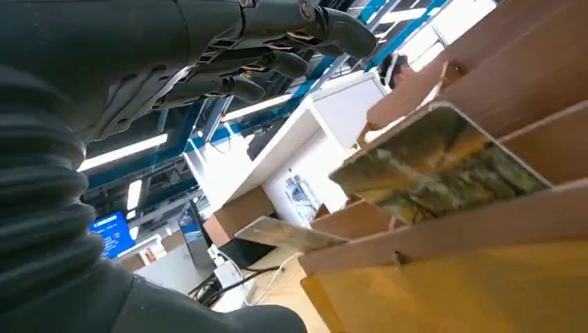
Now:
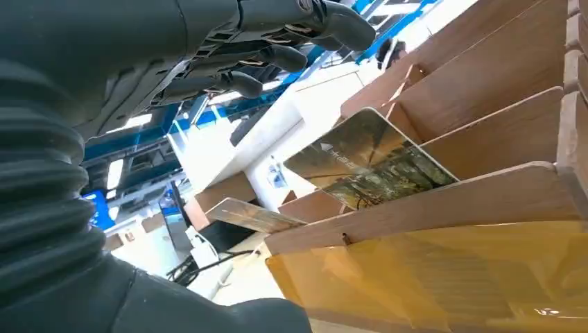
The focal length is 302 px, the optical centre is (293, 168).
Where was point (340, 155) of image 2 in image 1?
[400, 162]
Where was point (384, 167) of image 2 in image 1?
[455, 174]
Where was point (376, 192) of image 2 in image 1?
[440, 203]
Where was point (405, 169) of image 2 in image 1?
[481, 175]
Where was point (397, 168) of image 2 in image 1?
[471, 175]
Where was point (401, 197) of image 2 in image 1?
[471, 208]
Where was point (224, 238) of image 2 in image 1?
[245, 255]
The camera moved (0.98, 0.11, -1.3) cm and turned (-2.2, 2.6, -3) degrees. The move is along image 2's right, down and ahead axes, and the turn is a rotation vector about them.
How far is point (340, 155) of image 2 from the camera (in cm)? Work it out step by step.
Match in image 1: (400, 162)
Lens distortion: small
With the camera's turn undone = (400, 162) rotated by (2.2, -2.6, 3) degrees = (385, 156)
Shift in x = 385 - 340 = 45 px
Pixels from centre = 385 - 293 = 92 px
Depth = (focal length · move right - pixels from centre · move ahead) / shift = (302 · 0.98 - 92 · (-1.3)) / 45 = (295.96 - (-119.6)) / 45 = 415.56 / 45 = 9.2 cm
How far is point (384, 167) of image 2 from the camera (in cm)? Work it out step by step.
Match in image 1: (455, 174)
Lens distortion: small
With the camera's turn undone = (455, 174) rotated by (2.2, -2.6, 3) degrees = (437, 170)
Shift in x = 437 - 384 = 53 px
Pixels from centre = 437 - 293 = 144 px
Depth = (focal length · move right - pixels from centre · move ahead) / shift = (302 · 0.98 - 144 · (-1.3)) / 53 = (295.96 - (-187.2)) / 53 = 483.16 / 53 = 9.1 cm
